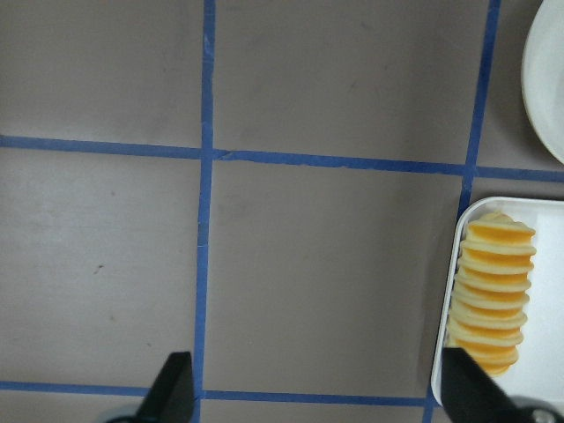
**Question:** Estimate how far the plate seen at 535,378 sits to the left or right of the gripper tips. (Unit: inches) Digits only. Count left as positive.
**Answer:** -9.7

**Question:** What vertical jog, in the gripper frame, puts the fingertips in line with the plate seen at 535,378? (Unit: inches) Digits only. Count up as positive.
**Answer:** -5.4

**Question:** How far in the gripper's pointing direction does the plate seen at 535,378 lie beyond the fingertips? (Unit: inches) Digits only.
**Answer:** 9.7

